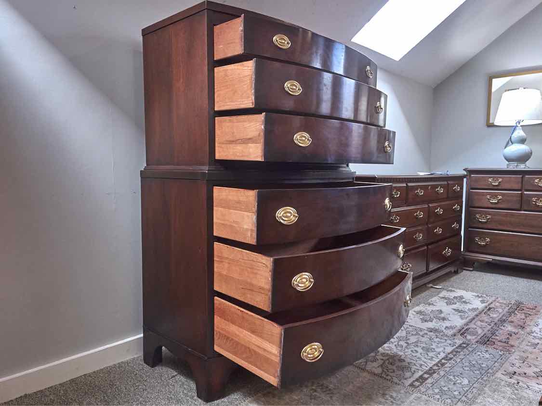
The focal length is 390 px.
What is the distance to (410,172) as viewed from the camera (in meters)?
3.27

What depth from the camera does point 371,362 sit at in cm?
144

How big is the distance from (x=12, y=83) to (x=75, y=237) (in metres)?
0.51

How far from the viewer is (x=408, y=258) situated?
2152 mm

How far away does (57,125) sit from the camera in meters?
1.25

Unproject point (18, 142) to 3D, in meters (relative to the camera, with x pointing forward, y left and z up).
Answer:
(1.17, 0.75, 0.18)

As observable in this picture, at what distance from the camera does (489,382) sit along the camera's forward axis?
1.33 m

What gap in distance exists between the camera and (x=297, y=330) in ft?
3.02

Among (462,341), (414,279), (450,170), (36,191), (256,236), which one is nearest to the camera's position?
(256,236)

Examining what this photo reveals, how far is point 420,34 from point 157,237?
91.4 inches

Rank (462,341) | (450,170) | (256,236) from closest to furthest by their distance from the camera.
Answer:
(256,236) → (462,341) → (450,170)

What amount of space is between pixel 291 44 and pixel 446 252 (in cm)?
201

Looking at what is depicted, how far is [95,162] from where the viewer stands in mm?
1350

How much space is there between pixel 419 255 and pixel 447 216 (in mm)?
465

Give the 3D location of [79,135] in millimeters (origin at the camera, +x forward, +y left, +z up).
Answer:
(1305, 636, 224)

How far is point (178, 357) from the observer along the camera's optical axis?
4.07 ft

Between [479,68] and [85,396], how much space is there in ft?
11.5

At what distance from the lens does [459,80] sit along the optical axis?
3.36 metres

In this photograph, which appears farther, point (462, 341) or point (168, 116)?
point (462, 341)

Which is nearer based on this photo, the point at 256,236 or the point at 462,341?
the point at 256,236

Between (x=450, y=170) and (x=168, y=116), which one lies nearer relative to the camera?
(x=168, y=116)

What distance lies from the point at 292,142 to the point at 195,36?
0.42 metres

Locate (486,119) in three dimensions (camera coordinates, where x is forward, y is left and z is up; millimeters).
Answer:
(3236, -1775, 687)
